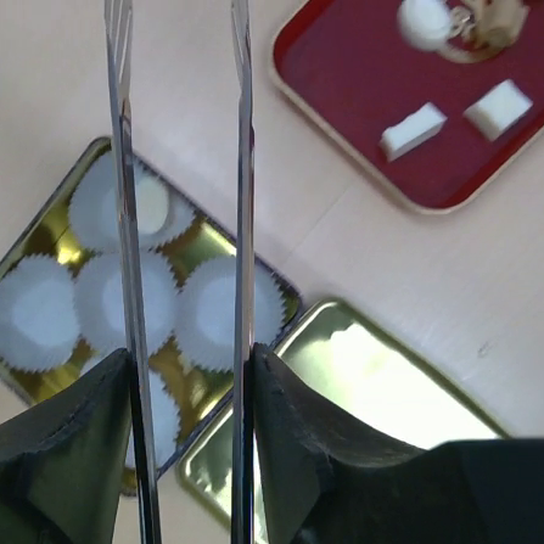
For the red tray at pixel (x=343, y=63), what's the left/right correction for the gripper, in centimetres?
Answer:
Right: 9.8 cm
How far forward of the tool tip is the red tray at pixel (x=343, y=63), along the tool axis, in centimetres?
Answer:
Approximately 24.8 cm
